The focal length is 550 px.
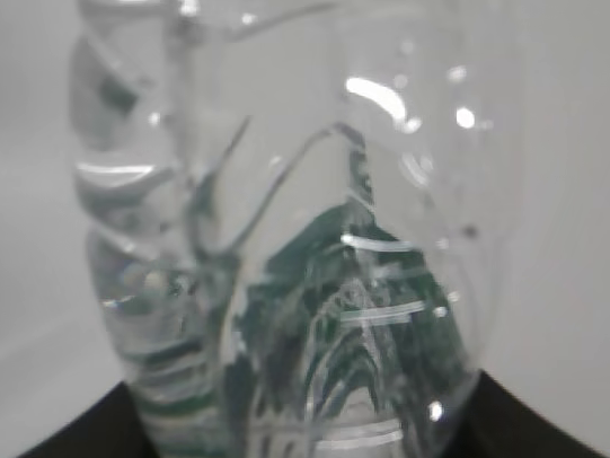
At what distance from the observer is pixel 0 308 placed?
22.0 centimetres

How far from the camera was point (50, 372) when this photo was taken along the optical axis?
9.66 inches

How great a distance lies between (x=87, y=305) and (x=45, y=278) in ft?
0.095

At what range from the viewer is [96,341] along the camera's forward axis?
270mm

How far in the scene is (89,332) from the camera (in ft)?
0.871

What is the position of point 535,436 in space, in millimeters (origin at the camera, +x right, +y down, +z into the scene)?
(31, 28, 75)

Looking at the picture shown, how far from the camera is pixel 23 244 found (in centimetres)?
22.9

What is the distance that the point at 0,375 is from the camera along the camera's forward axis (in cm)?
22.1

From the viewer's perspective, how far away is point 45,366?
24.3cm

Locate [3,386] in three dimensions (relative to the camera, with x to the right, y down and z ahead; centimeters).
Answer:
(-12.0, 6.3, 22.4)

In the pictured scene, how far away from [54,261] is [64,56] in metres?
0.089

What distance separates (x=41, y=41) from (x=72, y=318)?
0.121 m

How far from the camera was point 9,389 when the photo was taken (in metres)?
0.226

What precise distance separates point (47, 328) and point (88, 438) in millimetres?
187

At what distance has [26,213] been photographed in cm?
23.0

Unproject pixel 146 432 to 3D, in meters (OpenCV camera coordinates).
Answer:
(-0.022, 0.028, 0.077)

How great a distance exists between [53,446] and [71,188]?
0.647ft

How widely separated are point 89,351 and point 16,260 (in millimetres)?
63
